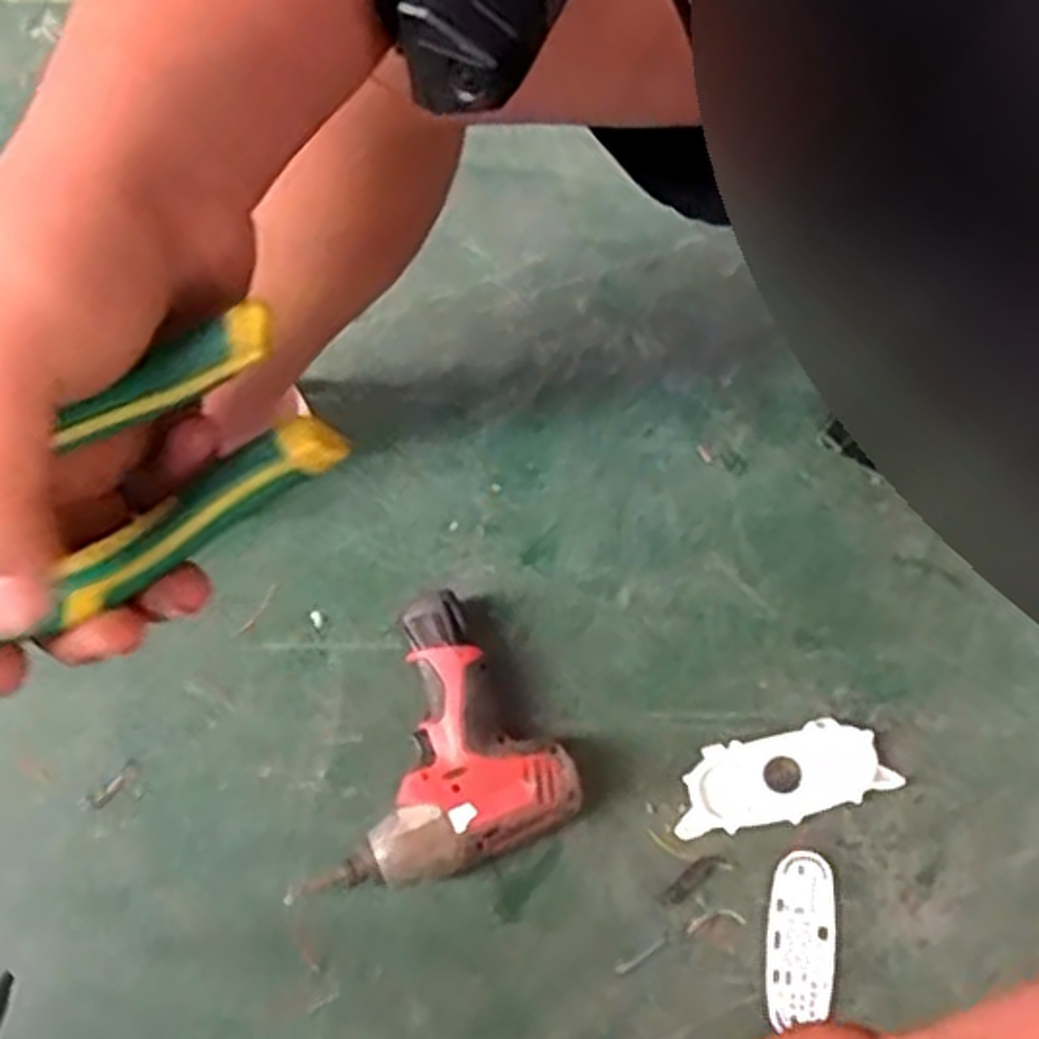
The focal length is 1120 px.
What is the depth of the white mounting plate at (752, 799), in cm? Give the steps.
Opposite edges: (673, 835), (906, 779)
Physical size ≈ 16.2 cm
Size in the image = √((906 - 673)² + (835 - 779)²) = 240 px
Depth = focal length × physical size / size in the image = 1120 × 16.2 / 240 = 75.6 cm
